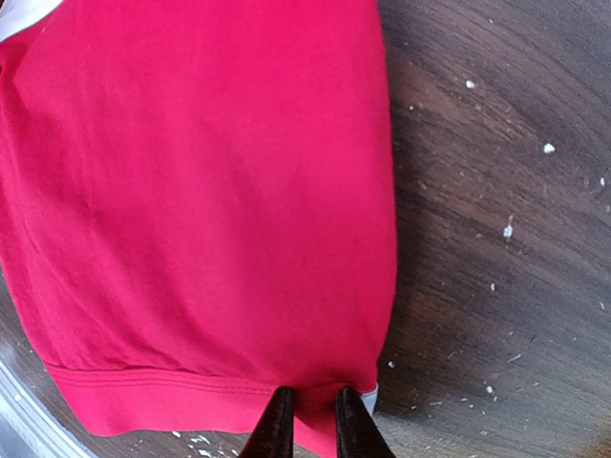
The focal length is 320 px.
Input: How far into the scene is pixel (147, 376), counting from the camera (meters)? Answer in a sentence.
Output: Measured from the camera, pixel (147, 376) is 0.100 m away.
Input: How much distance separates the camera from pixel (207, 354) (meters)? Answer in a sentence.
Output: From the lens, pixel (207, 354) is about 0.093 m away.
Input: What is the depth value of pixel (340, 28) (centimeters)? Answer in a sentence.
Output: Looking through the camera, pixel (340, 28) is about 6.8 cm away.
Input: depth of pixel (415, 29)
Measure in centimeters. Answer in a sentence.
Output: Pixel (415, 29) is at a depth of 7.2 cm.
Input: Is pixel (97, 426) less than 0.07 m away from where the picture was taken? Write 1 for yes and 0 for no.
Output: 0
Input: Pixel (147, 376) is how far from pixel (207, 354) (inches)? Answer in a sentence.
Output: The distance from pixel (207, 354) to pixel (147, 376) is 1.2 in.
